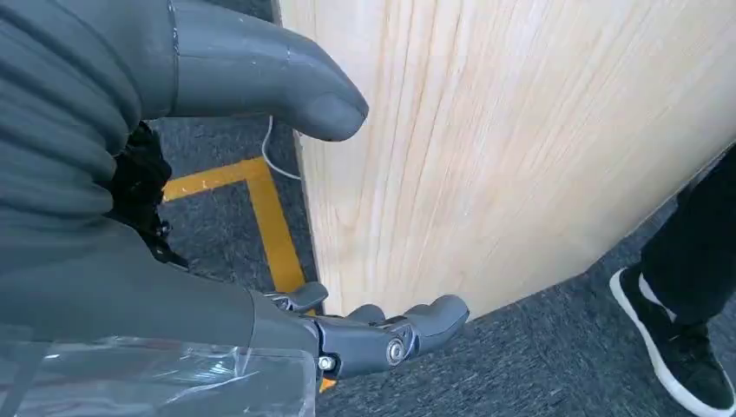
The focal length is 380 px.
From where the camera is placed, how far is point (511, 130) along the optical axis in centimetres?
28.0

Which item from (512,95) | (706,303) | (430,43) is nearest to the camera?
(430,43)

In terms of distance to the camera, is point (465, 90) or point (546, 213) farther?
point (546, 213)

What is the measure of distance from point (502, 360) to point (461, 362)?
0.277ft

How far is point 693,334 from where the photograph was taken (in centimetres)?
68.8

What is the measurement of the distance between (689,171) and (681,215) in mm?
90

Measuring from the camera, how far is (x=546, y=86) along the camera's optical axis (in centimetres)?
25.5

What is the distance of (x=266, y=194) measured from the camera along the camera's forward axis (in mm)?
864

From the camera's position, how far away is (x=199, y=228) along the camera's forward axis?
2.579ft

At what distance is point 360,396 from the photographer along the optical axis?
0.643m

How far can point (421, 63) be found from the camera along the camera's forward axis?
0.196 metres

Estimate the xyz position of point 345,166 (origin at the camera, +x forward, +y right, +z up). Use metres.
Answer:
(0.235, -0.014, 0.028)

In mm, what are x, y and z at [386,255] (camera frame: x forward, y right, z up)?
(358, 17, -42)

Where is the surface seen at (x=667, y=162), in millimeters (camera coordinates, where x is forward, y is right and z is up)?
(477, 383, 63)

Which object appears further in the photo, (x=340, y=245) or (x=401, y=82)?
(x=340, y=245)

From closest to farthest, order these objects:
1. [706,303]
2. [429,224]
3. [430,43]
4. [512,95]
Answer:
1. [430,43]
2. [512,95]
3. [429,224]
4. [706,303]

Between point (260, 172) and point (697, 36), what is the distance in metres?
0.800

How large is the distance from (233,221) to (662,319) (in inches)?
34.79

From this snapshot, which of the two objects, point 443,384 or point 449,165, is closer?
point 449,165

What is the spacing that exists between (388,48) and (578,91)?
17.4 cm

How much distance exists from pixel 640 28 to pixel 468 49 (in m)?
0.140

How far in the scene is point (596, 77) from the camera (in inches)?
10.66

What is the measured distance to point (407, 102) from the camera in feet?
0.700
